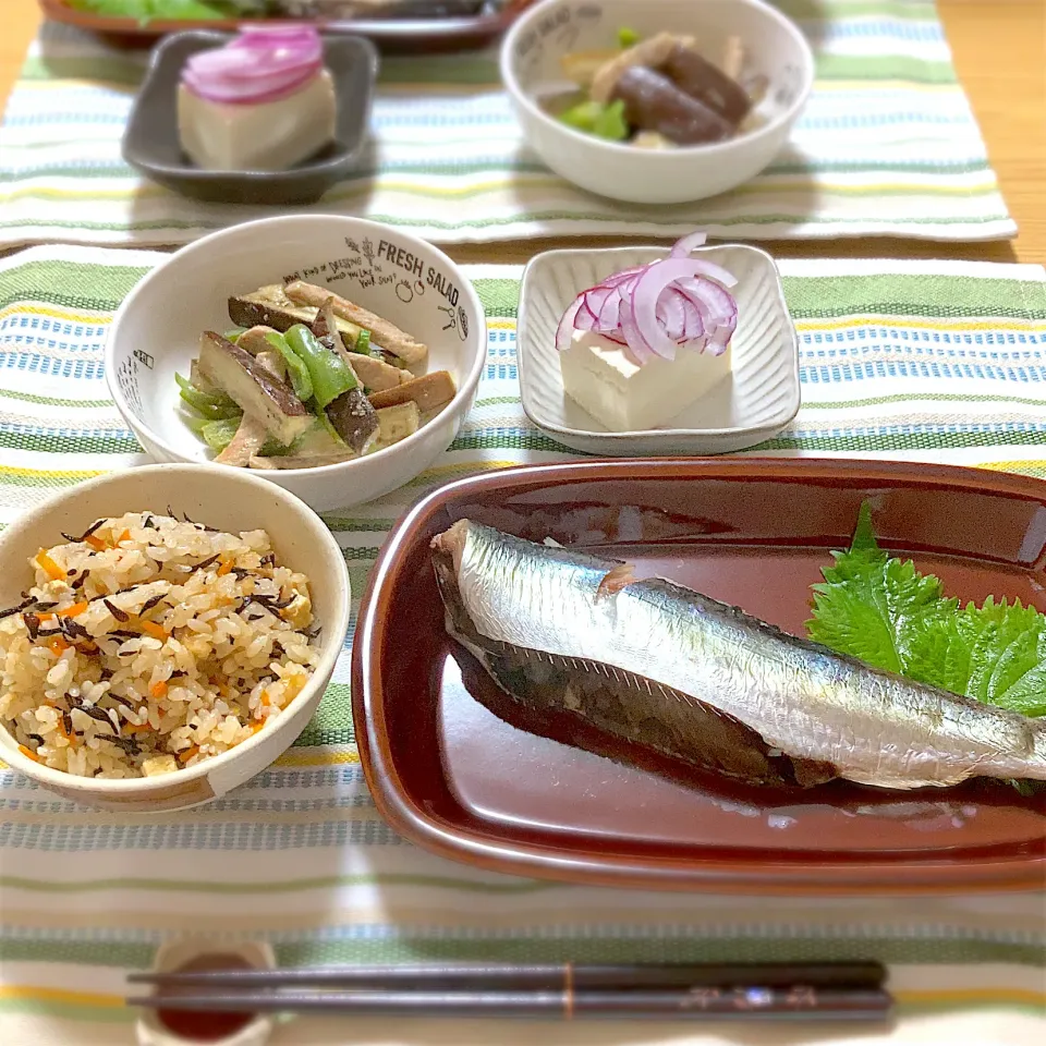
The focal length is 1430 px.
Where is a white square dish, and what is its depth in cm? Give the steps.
Location: (708, 414)
Edge pixels: (517, 340), (798, 373)
Apparent size = √((798 − 517)² + (373 − 340)²) = 283 px
Real size ≈ 10.8 cm
Distance from the camera = focal length × real size ÷ apparent size = 1430 × 10.8 ÷ 283 = 54.6 cm
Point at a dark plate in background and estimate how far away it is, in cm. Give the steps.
Location: (247, 185)
Edge pixels: (123, 137), (369, 120)
Apparent size = √((369 − 123)² + (137 − 120)²) = 247 px
Real size ≈ 11.1 cm
Distance from the camera = focal length × real size ÷ apparent size = 1430 × 11.1 ÷ 247 = 64.3 cm
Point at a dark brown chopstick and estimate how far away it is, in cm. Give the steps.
Location: (558, 1006)
Edge pixels: (128, 1000), (890, 1006)
Apparent size = √((890 − 128)² + (1006 − 1000)²) = 762 px
Real size ≈ 21.6 cm
Distance from the camera = focal length × real size ÷ apparent size = 1430 × 21.6 ÷ 762 = 40.5 cm
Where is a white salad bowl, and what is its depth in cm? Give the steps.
Location: (315, 260)
Edge pixels: (109, 339), (485, 329)
Apparent size = √((485 − 109)² + (339 − 329)²) = 376 px
Real size ≈ 14.4 cm
Distance from the camera = focal length × real size ÷ apparent size = 1430 × 14.4 ÷ 376 = 54.8 cm
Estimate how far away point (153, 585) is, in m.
0.434
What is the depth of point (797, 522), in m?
0.497
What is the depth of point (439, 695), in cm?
46.4
